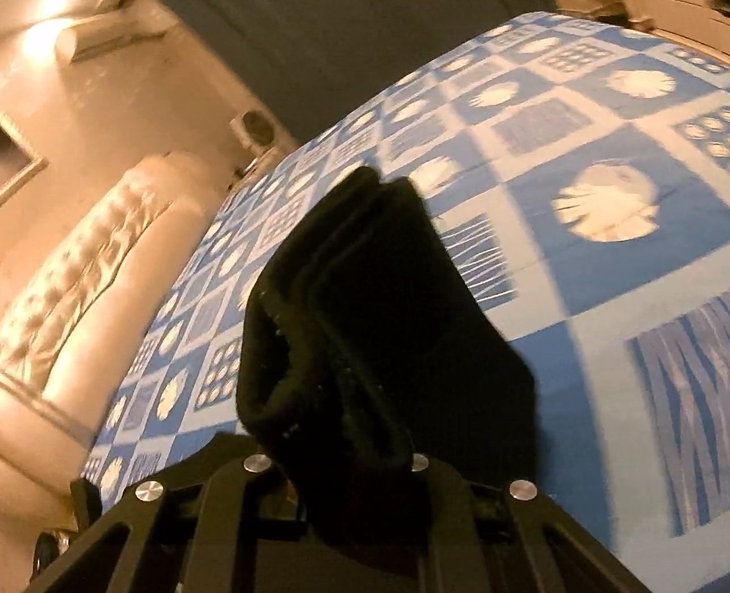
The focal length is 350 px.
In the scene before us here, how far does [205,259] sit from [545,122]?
4.296 ft

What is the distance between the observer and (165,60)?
7.444 feet

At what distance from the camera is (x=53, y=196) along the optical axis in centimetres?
127.1

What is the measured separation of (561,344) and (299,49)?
3.081 metres

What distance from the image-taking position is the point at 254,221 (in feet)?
4.024

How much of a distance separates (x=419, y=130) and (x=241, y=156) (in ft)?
7.170

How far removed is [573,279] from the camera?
0.295m

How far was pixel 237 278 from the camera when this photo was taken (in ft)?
3.022

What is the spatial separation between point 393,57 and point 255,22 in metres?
1.227

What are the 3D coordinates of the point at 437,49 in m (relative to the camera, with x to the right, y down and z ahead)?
(0.622, -1.979, 2.286)

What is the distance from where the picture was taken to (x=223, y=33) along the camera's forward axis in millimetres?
2283

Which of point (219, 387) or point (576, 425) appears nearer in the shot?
point (576, 425)

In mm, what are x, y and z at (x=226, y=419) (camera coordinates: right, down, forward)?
(-221, 199, 512)

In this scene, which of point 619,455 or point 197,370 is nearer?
point 619,455

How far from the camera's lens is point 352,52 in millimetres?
2386

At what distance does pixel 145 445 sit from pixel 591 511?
85.0 centimetres

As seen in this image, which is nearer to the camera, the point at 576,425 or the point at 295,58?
the point at 576,425

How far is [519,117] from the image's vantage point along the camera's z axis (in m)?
0.540

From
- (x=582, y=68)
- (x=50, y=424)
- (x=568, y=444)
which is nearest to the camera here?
(x=568, y=444)

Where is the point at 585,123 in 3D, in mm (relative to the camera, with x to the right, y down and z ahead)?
(342, -264, 411)

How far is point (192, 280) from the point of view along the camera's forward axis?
127.5 cm

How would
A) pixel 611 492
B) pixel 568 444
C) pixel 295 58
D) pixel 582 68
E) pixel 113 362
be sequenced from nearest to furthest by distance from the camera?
pixel 611 492 < pixel 568 444 < pixel 582 68 < pixel 113 362 < pixel 295 58

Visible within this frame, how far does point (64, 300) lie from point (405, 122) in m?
1.412
